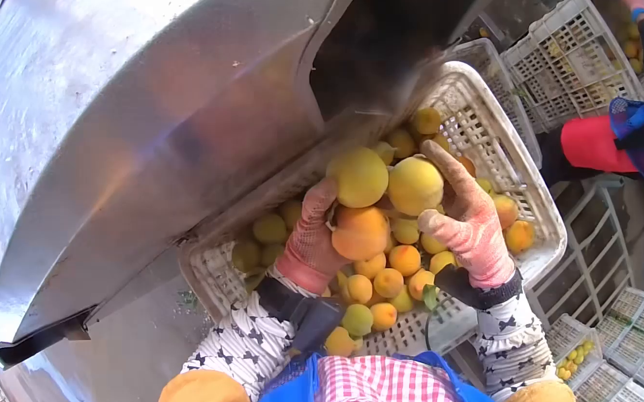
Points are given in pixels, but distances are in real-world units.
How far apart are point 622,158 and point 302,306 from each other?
812 millimetres

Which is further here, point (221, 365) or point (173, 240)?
point (173, 240)

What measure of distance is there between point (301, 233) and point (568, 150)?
802mm

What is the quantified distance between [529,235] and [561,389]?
30.8 centimetres

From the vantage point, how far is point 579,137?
1.924 ft

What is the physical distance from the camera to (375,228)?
29.5cm

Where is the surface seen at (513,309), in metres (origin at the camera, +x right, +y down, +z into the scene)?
(0.216, 0.128, 0.272)

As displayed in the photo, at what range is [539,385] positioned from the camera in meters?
0.200

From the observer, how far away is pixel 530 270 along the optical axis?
15.11 inches

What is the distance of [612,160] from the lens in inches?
19.20

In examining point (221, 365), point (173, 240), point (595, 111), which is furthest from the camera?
point (595, 111)

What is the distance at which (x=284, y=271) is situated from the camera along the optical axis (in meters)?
0.321

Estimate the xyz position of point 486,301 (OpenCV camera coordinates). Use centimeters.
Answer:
(18.4, 11.7, 28.8)

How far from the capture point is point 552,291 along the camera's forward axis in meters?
1.292

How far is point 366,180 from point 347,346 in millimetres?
339

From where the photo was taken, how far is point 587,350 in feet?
3.169

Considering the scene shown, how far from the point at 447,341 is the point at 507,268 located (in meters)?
0.179

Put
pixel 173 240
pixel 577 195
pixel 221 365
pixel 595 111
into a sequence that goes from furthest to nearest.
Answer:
1. pixel 577 195
2. pixel 595 111
3. pixel 173 240
4. pixel 221 365

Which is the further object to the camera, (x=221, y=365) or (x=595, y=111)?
(x=595, y=111)

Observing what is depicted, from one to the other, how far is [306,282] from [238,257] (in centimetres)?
25.0

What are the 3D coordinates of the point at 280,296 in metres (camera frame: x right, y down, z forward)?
(-0.047, 0.105, 0.314)

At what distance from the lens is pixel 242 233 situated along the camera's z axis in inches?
22.01
